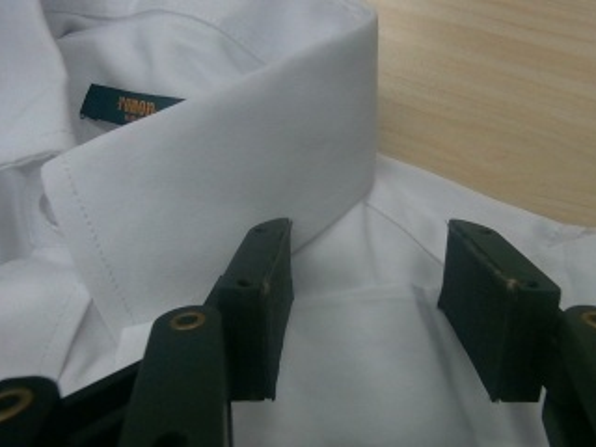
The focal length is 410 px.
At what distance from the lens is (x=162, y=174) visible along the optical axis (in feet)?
0.272

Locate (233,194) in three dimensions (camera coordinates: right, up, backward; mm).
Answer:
(-14, 6, -91)

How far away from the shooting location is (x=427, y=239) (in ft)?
0.347

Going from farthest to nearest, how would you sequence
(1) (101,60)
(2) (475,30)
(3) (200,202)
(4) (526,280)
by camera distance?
(2) (475,30) → (1) (101,60) → (3) (200,202) → (4) (526,280)

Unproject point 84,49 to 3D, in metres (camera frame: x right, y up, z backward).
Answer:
(-0.071, 0.058, -0.140)

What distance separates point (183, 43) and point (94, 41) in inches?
1.28

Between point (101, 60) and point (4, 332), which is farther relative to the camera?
point (101, 60)

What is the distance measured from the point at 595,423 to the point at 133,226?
0.272 feet

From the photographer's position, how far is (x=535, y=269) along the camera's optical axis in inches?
2.81

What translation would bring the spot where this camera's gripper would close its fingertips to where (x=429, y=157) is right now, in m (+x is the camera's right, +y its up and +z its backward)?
(0.027, 0.029, -0.025)

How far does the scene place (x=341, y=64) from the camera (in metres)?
0.093

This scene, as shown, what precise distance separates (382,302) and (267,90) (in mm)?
55

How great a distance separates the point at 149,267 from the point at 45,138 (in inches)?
1.80

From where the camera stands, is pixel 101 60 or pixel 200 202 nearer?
pixel 200 202

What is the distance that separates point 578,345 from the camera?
0.057 meters

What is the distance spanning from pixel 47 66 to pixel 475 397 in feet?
0.416

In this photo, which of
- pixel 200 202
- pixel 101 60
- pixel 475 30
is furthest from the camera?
pixel 475 30

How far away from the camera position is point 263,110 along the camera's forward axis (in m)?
0.087

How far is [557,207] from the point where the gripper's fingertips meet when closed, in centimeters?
7.1

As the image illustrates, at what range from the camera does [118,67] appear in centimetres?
13.7

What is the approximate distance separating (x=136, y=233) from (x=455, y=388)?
76 mm

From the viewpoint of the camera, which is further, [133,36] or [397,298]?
[133,36]

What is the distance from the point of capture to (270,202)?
3.76 inches

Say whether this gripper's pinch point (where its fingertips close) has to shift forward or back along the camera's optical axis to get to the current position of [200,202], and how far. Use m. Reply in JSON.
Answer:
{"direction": "back", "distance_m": 0.024}

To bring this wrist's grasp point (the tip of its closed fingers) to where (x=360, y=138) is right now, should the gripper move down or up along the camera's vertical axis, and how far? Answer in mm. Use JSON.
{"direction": "up", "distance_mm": 28}

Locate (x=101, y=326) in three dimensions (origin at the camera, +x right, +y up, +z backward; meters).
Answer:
(-0.045, -0.024, -0.098)

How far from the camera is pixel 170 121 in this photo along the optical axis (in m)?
0.081
